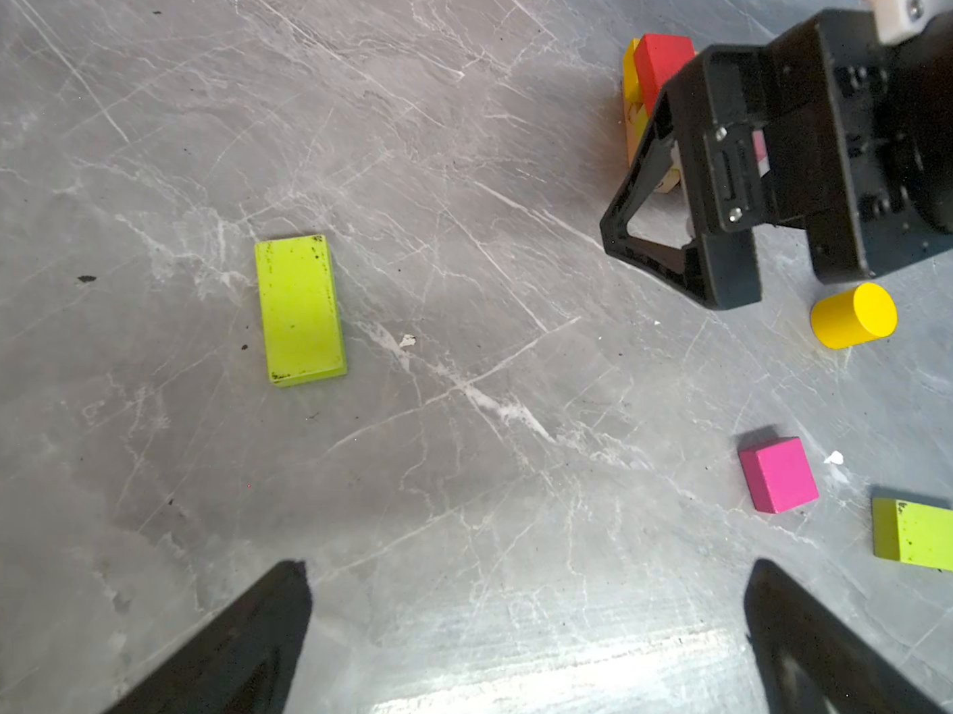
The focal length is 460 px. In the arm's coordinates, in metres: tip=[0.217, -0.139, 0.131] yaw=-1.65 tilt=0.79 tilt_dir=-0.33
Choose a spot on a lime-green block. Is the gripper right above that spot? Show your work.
Lime-green block: at (294, 263)
Where the gripper would land: (458, 527)
Gap right in the picture ≈ -0.079 m
Gap up in the picture ≈ 0.107 m
Picture right, in the arm's axes = (cos(yaw), sin(yaw)) = (cos(-1.65), sin(-1.65)) = (-0.079, -0.997)
Picture up, in the arm's axes = (-sin(yaw), cos(yaw)) = (0.997, -0.079)
Move = gap right * picture right + gap up * picture up = -0.079 * (-0.079, -0.997) + 0.107 * (0.997, -0.079) = (0.113, 0.070) m
Goal = tip + move = (0.217, -0.139) + (0.113, 0.070) = (0.330, -0.069) m
Distance to move = sqrt(0.113^2 + 0.070^2) = 0.133 m
Lined up (within 0.02 m)? 0.133 >= 0.02, so no
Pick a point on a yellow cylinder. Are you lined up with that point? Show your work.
Yellow cylinder: at (856, 316)
Where the gripper would land: (458, 527)
Gap right in the picture ≈ 0.214 m
Gap up in the picture ≈ 0.098 m
Picture right, in the arm's axes = (cos(yaw), sin(yaw)) = (cos(-1.65), sin(-1.65)) = (-0.079, -0.997)
Picture up, in the arm's axes = (-sin(yaw), cos(yaw)) = (0.997, -0.079)
Move = gap right * picture right + gap up * picture up = 0.214 * (-0.079, -0.997) + 0.098 * (0.997, -0.079) = (0.081, -0.221) m
Goal = tip + move = (0.217, -0.139) + (0.081, -0.221) = (0.298, -0.360) m
Distance to move = sqrt(0.081^2 + (-0.221)^2) = 0.235 m
Lined up (within 0.02 m)? 0.235 >= 0.02, so no
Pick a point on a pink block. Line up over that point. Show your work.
Pink block: at (775, 465)
Where the gripper would land: (458, 527)
Gap right in the picture ≈ 0.162 m
Gap up in the picture ≈ 0.024 m
Picture right, in the arm's axes = (cos(yaw), sin(yaw)) = (cos(-1.65), sin(-1.65)) = (-0.079, -0.997)
Picture up, in the arm's axes = (-sin(yaw), cos(yaw)) = (0.997, -0.079)
Move = gap right * picture right + gap up * picture up = 0.162 * (-0.079, -0.997) + 0.024 * (0.997, -0.079) = (0.011, -0.163) m
Goal = tip + move = (0.217, -0.139) + (0.011, -0.163) = (0.228, -0.302) m
Distance to move = sqrt(0.011^2 + (-0.163)^2) = 0.163 m
Lined up already (within 0.02 m)? 0.163 >= 0.02, so no
